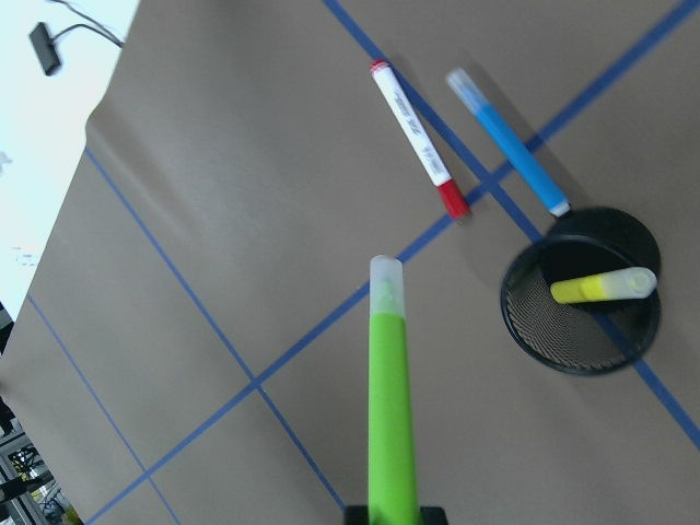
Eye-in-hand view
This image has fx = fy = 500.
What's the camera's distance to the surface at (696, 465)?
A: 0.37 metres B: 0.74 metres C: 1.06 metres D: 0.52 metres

A

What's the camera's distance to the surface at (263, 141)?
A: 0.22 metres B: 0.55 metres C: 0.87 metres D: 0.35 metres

B

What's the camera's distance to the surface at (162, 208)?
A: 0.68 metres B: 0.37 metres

A

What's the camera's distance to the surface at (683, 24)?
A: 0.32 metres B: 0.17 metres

A

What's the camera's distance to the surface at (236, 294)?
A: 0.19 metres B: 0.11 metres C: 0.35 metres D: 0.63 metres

D

